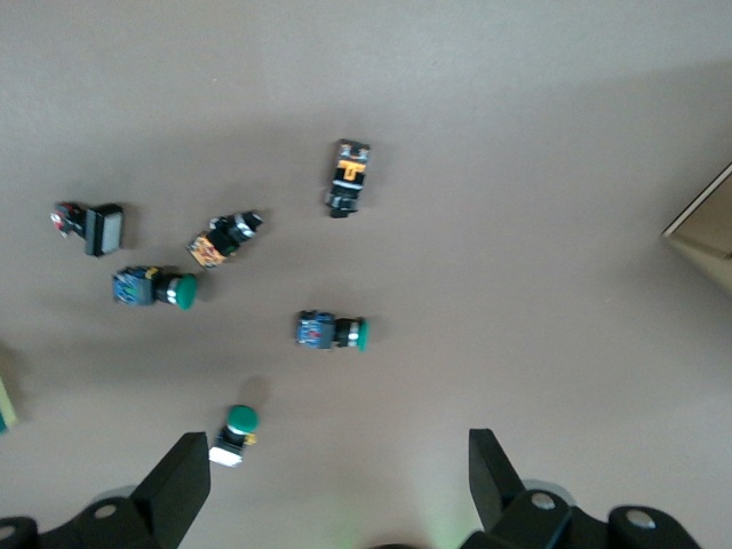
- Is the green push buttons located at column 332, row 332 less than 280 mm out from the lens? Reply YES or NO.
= NO
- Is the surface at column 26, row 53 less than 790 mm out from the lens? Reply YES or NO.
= YES
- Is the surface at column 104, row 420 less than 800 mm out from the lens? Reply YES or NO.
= YES
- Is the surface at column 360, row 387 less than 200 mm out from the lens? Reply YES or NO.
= NO
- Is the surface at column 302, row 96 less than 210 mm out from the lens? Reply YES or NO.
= NO
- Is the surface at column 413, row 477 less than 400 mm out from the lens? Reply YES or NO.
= NO
